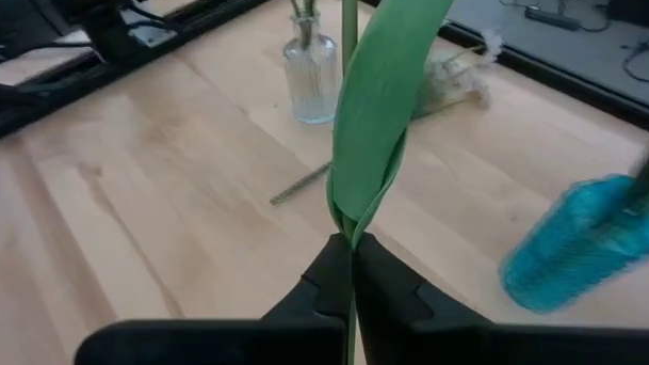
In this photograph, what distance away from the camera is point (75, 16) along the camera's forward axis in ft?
1.451

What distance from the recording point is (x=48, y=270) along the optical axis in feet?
1.088

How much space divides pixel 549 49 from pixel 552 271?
2.073 metres

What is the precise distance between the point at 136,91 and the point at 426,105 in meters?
0.398

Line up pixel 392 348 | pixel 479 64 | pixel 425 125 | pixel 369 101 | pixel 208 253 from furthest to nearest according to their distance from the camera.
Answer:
pixel 479 64
pixel 425 125
pixel 208 253
pixel 369 101
pixel 392 348

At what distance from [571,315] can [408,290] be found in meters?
0.293

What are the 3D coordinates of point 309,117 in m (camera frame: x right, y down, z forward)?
(-0.018, -0.078, 0.419)

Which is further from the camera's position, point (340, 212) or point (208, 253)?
point (208, 253)

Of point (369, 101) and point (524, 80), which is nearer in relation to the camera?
point (369, 101)

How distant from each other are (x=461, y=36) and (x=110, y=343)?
1.783ft

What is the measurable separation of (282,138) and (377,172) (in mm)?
320

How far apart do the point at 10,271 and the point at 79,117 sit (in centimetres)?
21.7

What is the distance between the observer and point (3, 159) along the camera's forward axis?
42.4 cm

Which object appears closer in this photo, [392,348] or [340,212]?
[392,348]

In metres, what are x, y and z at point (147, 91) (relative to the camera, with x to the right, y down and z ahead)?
(-0.250, -0.129, 0.482)

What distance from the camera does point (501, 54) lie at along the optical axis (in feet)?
1.508

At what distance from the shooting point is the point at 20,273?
0.331 metres

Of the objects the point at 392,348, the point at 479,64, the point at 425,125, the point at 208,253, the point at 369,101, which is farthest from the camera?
the point at 479,64

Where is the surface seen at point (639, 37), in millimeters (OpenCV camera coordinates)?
(1705, -780, 1865)

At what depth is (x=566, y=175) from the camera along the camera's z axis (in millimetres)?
356

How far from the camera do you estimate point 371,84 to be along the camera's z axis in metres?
0.097

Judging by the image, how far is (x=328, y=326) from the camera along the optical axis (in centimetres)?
3.5

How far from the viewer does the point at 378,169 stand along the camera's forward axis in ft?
0.340
